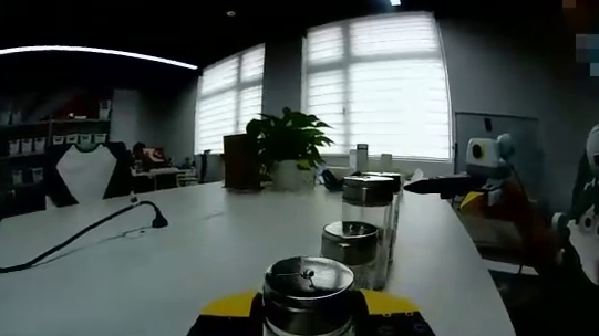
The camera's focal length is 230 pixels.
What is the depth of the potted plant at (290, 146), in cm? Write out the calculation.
Actual size ≈ 30.9 cm
Opposite edges: (259, 160), (324, 132)
Size in pixels = √((324 - 259)² + (160 - 132)²) = 71 px
Distance = focal length × actual size / size in pixels = 230 × 30.9 / 71 = 100.1 cm
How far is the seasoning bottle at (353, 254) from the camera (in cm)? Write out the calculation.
Actual size ≈ 4.2 cm
Opposite edges: (322, 252), (376, 256)
Size in pixels = √((376 - 322)² + (256 - 252)²) = 54 px
Distance = focal length × actual size / size in pixels = 230 × 4.2 / 54 = 17.9 cm
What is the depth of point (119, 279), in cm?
20.4
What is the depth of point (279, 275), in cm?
11.1
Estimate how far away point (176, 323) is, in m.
0.159
